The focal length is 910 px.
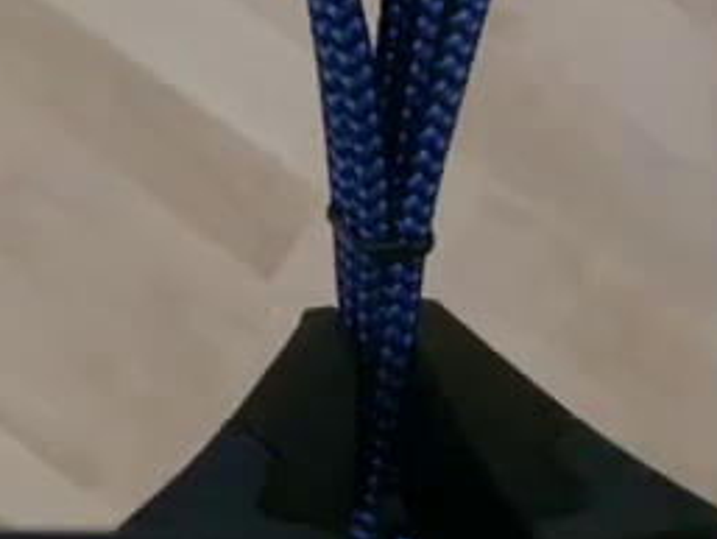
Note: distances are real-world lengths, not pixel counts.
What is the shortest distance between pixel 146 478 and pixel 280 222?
0.472 feet

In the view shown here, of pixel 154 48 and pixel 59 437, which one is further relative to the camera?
pixel 59 437

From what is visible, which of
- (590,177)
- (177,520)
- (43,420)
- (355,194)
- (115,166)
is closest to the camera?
(177,520)

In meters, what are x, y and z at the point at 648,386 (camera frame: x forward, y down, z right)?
(0.387, 0.047, 0.117)

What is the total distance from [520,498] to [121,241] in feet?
1.201

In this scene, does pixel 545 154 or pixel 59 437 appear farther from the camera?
pixel 59 437

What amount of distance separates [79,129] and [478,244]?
18.5 cm

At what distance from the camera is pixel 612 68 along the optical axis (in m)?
0.360

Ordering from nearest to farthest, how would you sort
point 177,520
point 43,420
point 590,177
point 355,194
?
point 177,520 < point 355,194 < point 590,177 < point 43,420

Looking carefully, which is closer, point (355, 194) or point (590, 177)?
point (355, 194)

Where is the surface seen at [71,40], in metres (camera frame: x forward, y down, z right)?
(0.390, -0.103, -0.130)

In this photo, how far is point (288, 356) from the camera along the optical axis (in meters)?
0.089

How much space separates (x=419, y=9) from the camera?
0.088 m

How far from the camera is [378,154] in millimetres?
89

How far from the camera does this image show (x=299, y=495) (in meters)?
0.064

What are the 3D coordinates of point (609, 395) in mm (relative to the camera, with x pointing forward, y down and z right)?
(391, 51, 102)

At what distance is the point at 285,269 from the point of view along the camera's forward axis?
0.400m

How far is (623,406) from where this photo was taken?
0.391 meters

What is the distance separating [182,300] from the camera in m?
0.410

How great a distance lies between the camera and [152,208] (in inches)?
15.84

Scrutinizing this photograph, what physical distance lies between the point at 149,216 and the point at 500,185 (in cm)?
15.6

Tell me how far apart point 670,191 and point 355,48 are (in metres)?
0.308

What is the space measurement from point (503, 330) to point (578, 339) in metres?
0.030
